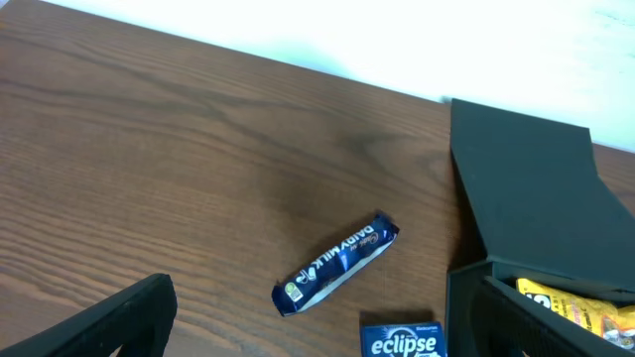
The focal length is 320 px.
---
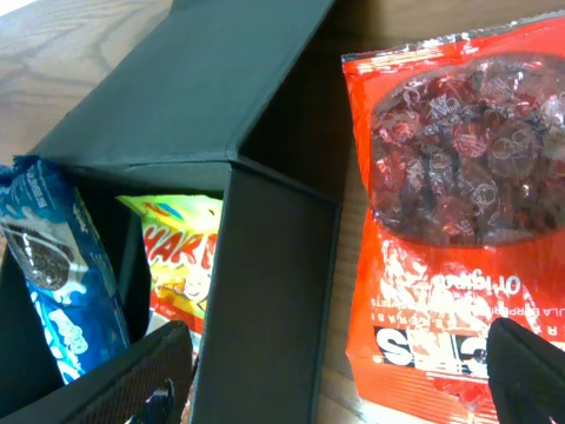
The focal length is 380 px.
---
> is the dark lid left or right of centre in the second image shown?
left
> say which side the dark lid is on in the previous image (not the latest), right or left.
right
